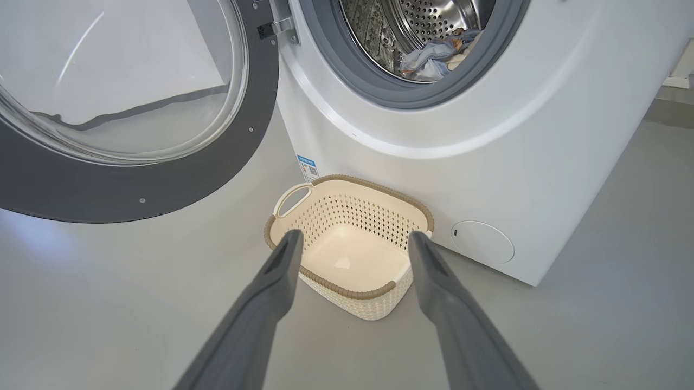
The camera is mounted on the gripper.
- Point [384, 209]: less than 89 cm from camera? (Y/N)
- Y
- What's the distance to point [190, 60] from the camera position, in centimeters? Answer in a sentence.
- The z-distance from the camera to point [190, 60] is 37.2 cm.
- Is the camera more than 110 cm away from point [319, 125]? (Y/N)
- N
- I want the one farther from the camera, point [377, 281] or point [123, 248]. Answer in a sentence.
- Between point [377, 281] and point [123, 248], the object deeper in the scene is point [123, 248].
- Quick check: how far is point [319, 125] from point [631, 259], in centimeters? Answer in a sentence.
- The vector from point [319, 125] to point [631, 259] has a length of 63.5 cm.
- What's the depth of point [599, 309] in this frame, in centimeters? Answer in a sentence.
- From the lens, point [599, 309] is about 41.2 cm away.
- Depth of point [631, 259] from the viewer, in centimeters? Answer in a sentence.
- The distance from the camera to point [631, 259] comes out to 46.5 cm.
